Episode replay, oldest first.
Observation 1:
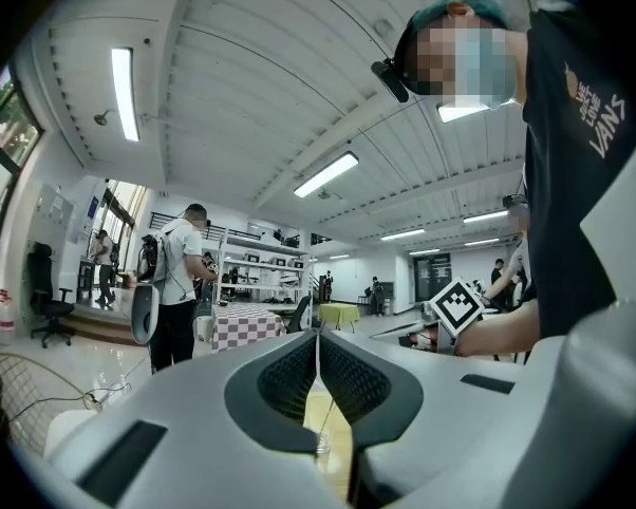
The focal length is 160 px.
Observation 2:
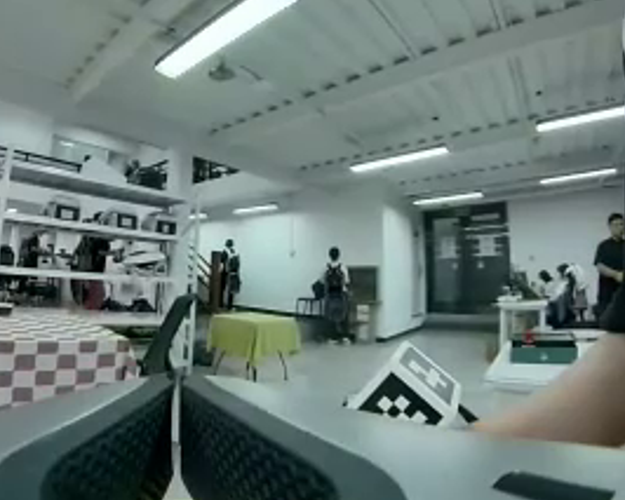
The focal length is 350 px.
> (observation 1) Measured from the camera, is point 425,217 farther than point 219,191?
Yep
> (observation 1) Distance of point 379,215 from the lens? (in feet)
13 feet
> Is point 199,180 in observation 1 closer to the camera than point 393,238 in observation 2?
Yep
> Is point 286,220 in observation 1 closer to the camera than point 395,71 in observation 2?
Nope
